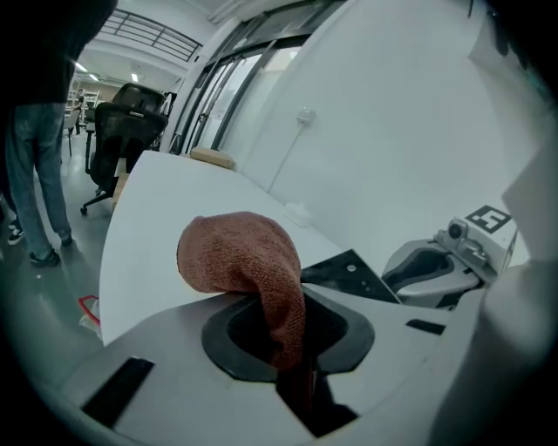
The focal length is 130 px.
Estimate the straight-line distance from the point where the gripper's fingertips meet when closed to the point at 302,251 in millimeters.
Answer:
252

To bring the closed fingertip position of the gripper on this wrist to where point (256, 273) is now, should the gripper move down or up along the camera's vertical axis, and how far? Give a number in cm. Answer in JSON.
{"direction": "up", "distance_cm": 2.2}

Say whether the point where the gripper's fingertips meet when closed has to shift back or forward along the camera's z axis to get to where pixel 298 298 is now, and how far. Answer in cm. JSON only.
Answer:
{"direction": "back", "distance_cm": 3.5}

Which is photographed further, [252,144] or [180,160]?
[252,144]

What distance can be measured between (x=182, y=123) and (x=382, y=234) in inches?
158.22

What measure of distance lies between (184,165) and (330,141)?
27.99 inches

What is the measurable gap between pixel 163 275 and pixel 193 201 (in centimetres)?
21.6

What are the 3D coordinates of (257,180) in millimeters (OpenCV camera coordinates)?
(-151, -263, 829)

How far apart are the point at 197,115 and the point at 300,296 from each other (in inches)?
121.96

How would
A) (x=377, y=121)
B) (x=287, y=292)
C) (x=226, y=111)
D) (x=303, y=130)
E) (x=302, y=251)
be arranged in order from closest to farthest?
(x=287, y=292), (x=302, y=251), (x=377, y=121), (x=303, y=130), (x=226, y=111)

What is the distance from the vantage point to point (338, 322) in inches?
2.21

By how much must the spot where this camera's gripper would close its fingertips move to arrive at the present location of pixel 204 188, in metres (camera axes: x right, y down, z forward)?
(-0.253, -0.158, 0.273)

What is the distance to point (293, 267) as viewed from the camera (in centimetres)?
8.8

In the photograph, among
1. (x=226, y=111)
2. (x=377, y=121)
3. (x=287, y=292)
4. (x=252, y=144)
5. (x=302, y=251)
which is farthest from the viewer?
(x=226, y=111)

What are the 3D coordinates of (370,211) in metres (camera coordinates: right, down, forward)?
(0.393, -0.044, 0.517)

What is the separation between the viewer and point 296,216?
19.33 inches

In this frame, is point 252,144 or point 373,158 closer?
point 373,158

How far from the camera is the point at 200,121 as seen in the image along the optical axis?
168.9 cm

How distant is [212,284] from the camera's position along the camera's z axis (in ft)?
0.262

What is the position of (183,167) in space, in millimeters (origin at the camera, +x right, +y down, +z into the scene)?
(-401, -221, 450)

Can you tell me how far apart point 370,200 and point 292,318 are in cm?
60.8

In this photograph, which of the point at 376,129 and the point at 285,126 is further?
the point at 285,126

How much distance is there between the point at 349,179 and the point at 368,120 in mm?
327

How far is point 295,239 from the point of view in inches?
15.34

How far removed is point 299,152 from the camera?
26.91 inches

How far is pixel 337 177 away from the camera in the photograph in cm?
58.8

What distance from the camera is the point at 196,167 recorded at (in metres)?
0.534
